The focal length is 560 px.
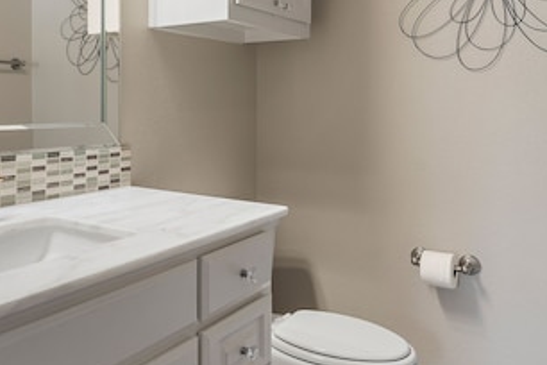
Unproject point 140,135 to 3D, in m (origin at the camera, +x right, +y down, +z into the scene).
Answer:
(-0.44, -0.16, 1.78)

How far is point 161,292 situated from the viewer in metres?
1.02

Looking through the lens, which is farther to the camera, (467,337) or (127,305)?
(467,337)

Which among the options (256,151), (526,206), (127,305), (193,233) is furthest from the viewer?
(256,151)

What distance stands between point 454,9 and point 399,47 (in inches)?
8.7

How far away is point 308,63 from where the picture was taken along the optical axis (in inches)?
90.9

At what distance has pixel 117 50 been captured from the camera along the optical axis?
1.64 metres

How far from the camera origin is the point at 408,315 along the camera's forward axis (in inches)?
88.6

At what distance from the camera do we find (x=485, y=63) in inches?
79.6

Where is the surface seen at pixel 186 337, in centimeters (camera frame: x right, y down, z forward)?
(-17, 30, 112)

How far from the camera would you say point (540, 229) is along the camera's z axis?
203 cm

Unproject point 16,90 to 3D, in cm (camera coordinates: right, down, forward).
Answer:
(-68, -24, 137)

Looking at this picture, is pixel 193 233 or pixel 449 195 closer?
pixel 193 233

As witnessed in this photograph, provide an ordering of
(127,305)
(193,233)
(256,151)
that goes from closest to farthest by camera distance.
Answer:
(127,305) → (193,233) → (256,151)

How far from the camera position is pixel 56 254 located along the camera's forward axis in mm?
1223

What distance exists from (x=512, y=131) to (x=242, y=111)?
969mm

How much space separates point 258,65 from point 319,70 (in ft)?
0.93

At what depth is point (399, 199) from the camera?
7.26ft

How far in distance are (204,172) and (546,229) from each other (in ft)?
3.73

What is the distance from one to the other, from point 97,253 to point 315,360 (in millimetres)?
994

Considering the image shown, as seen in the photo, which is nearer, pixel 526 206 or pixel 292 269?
pixel 526 206

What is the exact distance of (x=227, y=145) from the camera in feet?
7.38

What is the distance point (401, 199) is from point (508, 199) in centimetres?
34
